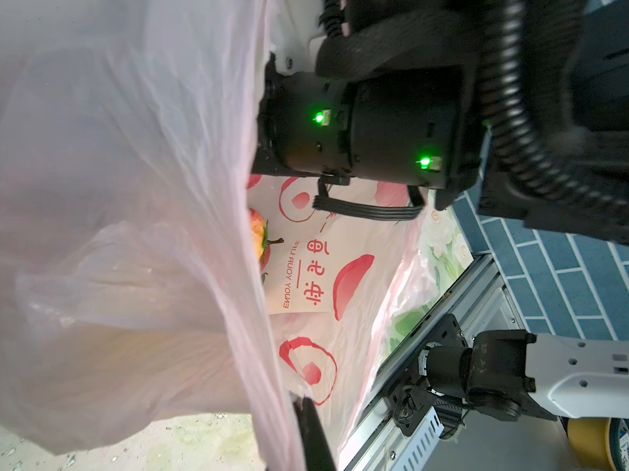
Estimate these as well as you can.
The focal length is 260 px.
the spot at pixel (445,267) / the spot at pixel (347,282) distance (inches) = 14
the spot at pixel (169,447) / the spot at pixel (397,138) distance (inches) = 12
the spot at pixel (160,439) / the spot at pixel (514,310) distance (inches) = 26
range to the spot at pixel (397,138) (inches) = 4
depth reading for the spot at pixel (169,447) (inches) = 9
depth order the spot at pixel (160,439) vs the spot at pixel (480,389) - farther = spot at pixel (480,389)
